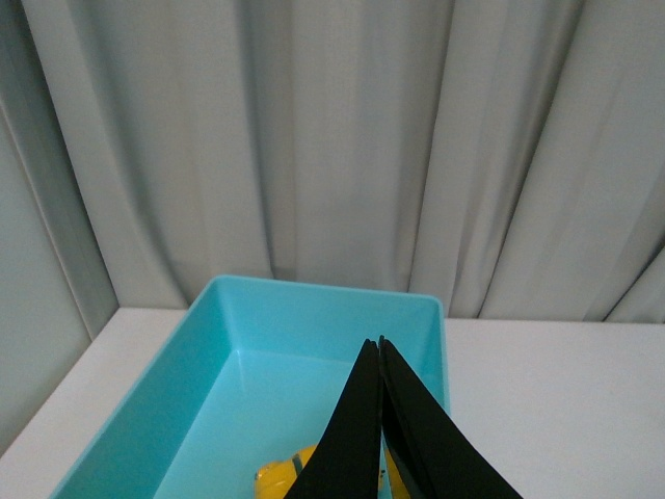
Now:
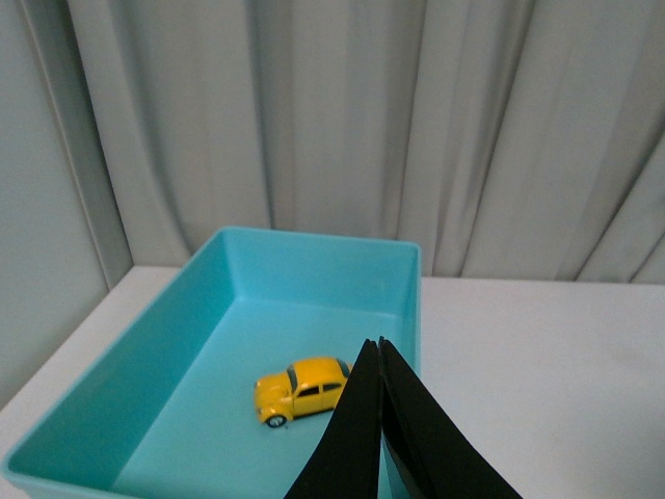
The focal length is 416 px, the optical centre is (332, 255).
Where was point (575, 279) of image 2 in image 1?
[605, 319]
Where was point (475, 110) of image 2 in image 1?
[504, 144]
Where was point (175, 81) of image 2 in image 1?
[159, 113]
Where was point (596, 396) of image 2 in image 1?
[646, 475]
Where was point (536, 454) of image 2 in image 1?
out of view
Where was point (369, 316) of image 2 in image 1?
hidden
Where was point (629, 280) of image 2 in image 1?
[663, 320]
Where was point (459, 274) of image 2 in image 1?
[478, 315]
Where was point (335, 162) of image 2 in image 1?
[343, 201]
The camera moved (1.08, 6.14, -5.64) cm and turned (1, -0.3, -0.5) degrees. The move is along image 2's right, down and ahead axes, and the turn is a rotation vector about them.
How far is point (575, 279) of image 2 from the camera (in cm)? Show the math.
Match in image 1: (605, 319)
Lens distortion: small
Corrected for the turn = (605, 319) rotated by (-1, 0.3, 0.5) degrees = (608, 329)
Disparity in y = 329 - 279 = 50 px
Pixels from centre = 329 - 255 = 74 px
Depth = (focal length * move down - pixels from centre * move ahead) / disparity = (416 * 6.14 - 74 * (-5.64)) / 50 = (2554.24 - (-417.36)) / 50 = 2971.6 / 50 = 59.4 cm
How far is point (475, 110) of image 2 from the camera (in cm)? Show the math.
Match in image 1: (504, 144)
Lens distortion: small
Corrected for the turn = (504, 144) rotated by (-1, 0.3, 0.5) degrees = (507, 153)
Disparity in y = 153 - 110 = 43 px
Pixels from centre = 153 - 255 = -102 px
Depth = (focal length * move down - pixels from centre * move ahead) / disparity = (416 * 6.14 - (-102) * (-5.64)) / 43 = (2554.24 - 575.28) / 43 = 1978.96 / 43 = 46.0 cm
